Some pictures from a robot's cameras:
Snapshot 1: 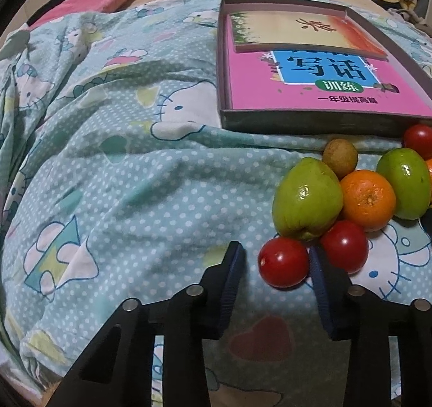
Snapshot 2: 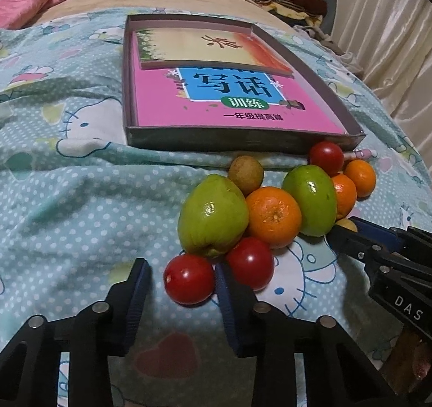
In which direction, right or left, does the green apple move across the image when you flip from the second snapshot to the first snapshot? right
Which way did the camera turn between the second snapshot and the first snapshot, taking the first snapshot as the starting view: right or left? right
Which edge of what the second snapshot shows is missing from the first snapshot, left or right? right
